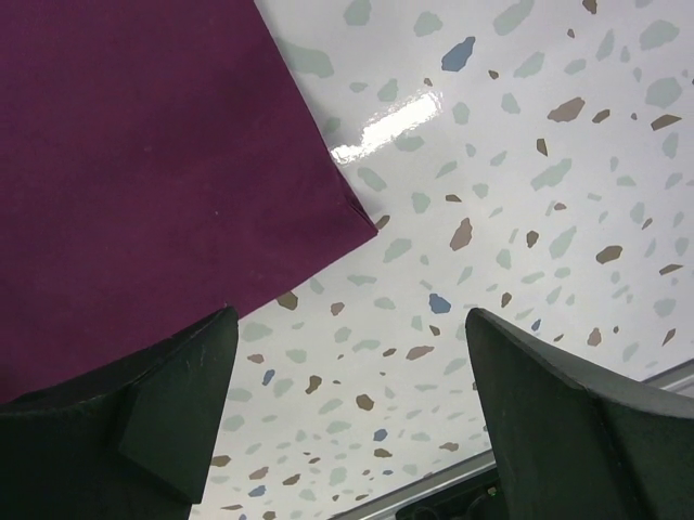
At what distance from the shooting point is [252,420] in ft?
1.05

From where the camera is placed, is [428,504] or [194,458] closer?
[194,458]

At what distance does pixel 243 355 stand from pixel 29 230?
140mm

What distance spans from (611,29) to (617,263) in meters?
0.16

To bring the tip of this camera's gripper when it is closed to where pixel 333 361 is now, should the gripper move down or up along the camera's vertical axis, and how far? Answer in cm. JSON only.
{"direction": "down", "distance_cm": 4.9}

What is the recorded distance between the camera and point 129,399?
7.9 centimetres

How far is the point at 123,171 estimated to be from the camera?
20.9cm

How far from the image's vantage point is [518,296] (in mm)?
302

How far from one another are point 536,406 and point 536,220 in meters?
0.20

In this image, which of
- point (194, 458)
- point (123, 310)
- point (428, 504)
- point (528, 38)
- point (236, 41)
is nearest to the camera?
point (194, 458)

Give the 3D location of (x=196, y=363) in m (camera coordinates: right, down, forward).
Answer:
(-0.042, 0.025, 0.111)

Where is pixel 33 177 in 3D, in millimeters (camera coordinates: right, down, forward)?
(-155, -43, 203)

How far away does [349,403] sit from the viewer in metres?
0.33

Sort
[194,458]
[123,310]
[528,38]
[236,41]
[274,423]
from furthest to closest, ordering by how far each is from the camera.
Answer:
[274,423] > [123,310] > [528,38] > [236,41] > [194,458]

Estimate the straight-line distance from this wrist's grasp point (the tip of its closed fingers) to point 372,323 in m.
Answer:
0.14

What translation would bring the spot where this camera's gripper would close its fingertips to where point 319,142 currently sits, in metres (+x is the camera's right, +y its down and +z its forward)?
(-0.017, -0.081, 0.068)

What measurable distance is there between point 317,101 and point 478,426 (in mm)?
305

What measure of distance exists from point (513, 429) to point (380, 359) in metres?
0.20

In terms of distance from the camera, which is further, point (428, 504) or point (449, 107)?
point (428, 504)

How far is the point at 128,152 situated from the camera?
204mm

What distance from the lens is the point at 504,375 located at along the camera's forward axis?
0.11 m

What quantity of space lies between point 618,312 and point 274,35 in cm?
31.1

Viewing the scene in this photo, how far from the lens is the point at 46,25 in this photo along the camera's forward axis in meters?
0.17

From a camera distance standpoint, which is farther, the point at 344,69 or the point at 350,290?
the point at 350,290

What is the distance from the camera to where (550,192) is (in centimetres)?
26.1

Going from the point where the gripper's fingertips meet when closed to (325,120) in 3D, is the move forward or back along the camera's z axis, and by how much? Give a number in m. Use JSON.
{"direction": "forward", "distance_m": 0.066}

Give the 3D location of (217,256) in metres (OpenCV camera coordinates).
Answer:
(-0.078, -0.006, 0.241)
